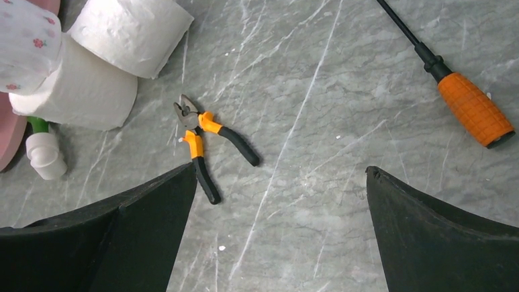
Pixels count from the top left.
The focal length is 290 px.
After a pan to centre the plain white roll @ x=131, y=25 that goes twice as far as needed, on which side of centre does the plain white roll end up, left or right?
right

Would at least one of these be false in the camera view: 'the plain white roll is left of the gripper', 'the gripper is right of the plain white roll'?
no

